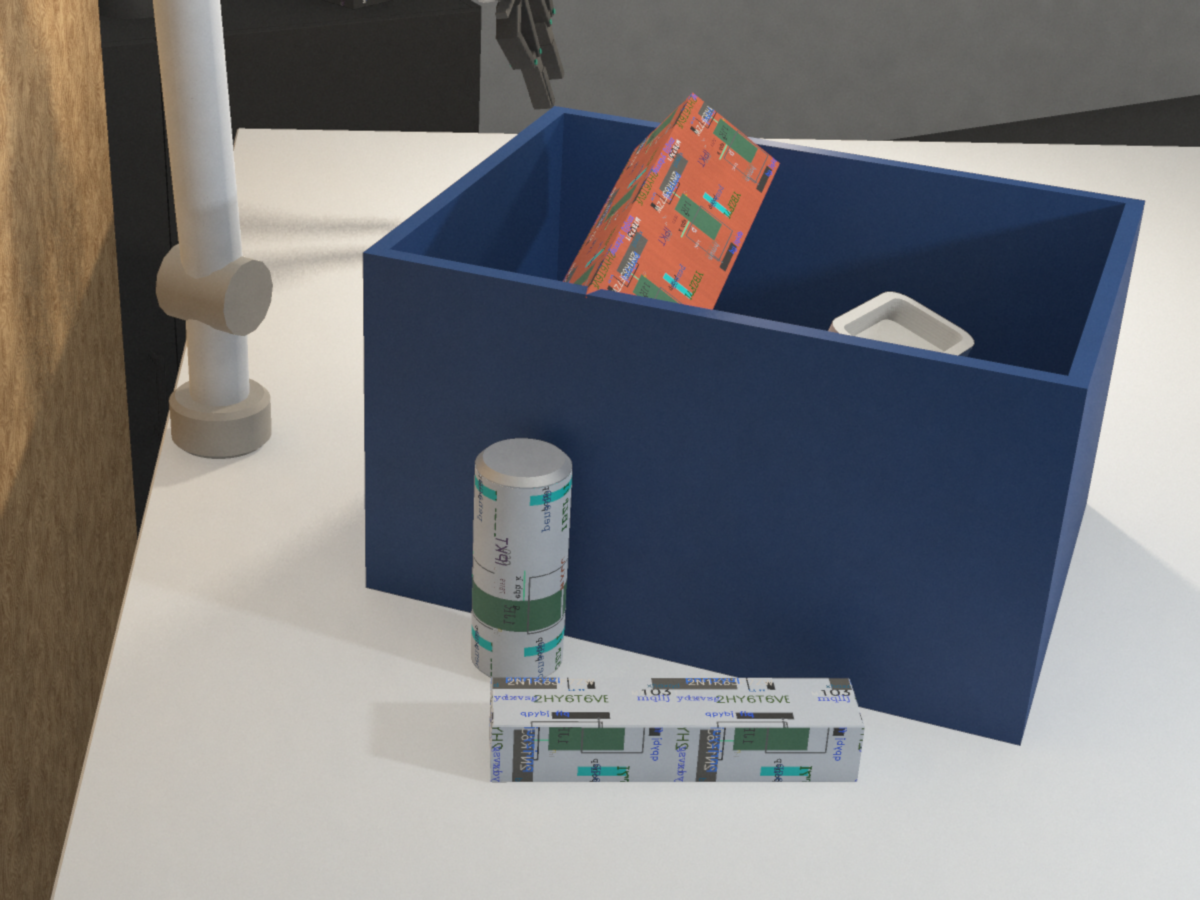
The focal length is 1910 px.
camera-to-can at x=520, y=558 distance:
104.0 centimetres
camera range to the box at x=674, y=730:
99.4 centimetres
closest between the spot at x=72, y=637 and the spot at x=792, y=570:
the spot at x=792, y=570
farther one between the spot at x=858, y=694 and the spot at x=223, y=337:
the spot at x=223, y=337
